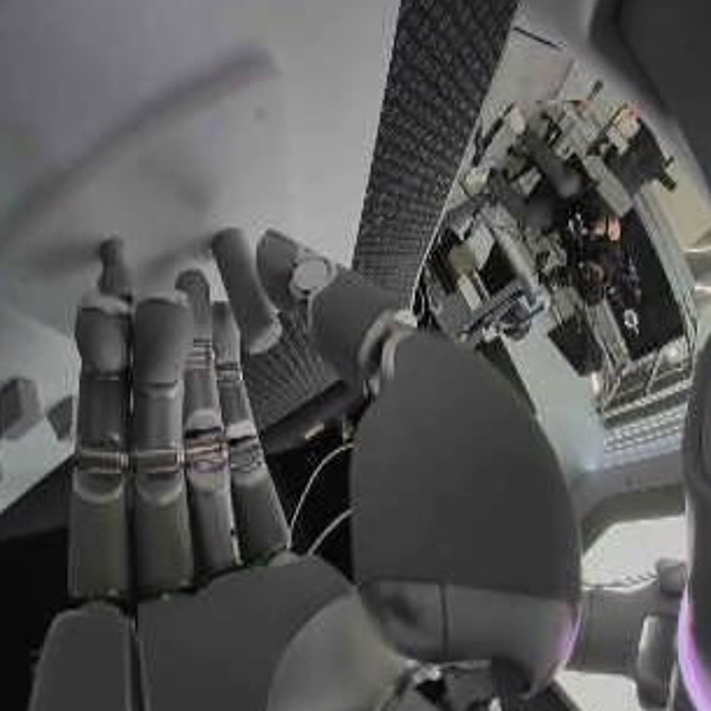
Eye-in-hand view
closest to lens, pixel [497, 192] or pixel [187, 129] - Pixel [187, 129]
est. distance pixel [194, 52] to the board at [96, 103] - 29 millimeters
